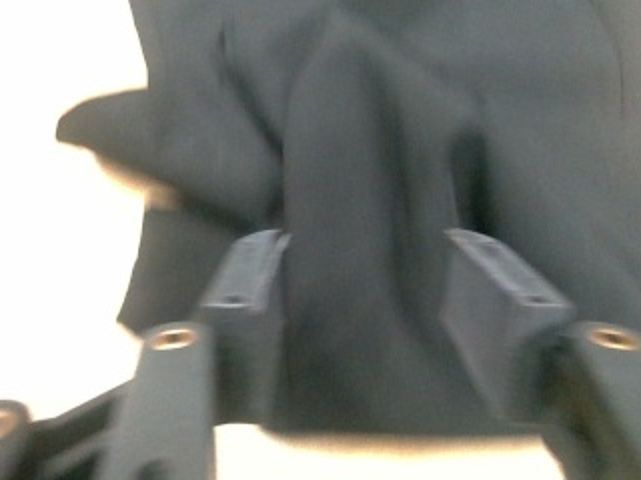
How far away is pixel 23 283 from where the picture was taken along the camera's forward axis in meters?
0.165

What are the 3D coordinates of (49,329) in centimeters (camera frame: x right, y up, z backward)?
(-9.8, -3.2, -15.6)

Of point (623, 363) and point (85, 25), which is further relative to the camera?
point (85, 25)

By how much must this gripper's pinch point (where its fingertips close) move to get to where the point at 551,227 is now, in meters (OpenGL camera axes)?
(0.073, 0.012, -0.040)

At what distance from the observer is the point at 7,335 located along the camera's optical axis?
155mm

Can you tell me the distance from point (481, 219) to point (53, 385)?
0.163m

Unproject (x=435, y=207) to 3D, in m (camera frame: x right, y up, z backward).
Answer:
(0.042, 0.012, -0.159)

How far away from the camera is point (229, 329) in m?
0.072

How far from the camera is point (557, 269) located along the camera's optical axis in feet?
0.484

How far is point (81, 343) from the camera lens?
15.2cm

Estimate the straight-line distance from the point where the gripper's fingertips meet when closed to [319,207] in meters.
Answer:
0.046

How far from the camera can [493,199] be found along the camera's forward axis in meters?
0.164

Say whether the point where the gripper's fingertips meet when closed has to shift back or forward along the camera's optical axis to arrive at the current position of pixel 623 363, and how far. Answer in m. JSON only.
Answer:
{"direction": "back", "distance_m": 0.052}

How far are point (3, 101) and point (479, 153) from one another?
22.6 cm

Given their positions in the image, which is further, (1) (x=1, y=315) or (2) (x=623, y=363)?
(1) (x=1, y=315)

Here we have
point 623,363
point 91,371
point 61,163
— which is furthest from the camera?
point 61,163

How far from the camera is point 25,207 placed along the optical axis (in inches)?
7.19

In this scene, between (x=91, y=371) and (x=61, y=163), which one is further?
(x=61, y=163)

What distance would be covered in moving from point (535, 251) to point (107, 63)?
0.720 ft

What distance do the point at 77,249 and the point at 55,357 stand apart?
0.043 meters

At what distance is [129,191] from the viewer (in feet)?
0.604

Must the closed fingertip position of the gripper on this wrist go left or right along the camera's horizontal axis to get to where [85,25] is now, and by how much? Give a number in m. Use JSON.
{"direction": "left", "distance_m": 0.139}

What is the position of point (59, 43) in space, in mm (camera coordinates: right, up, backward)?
(-140, 106, -231)

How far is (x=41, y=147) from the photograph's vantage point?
0.198 meters

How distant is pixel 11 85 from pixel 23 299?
0.124 meters

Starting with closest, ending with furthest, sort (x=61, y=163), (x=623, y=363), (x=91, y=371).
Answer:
(x=623, y=363) < (x=91, y=371) < (x=61, y=163)

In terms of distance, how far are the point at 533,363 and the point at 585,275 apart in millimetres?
93
